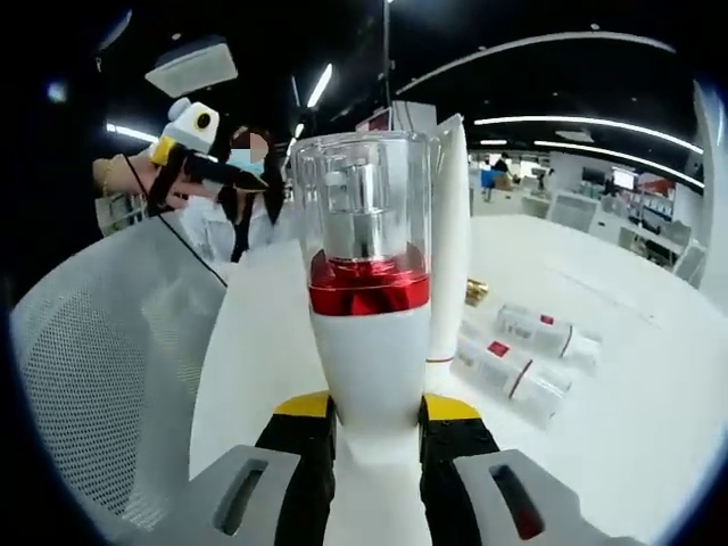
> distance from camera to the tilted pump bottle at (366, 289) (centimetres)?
6.9
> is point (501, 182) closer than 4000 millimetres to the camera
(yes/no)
yes
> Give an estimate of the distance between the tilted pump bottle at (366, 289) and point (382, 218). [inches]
0.8
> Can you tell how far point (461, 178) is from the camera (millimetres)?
107
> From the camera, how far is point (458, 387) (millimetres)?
179
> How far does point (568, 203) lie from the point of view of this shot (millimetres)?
1218
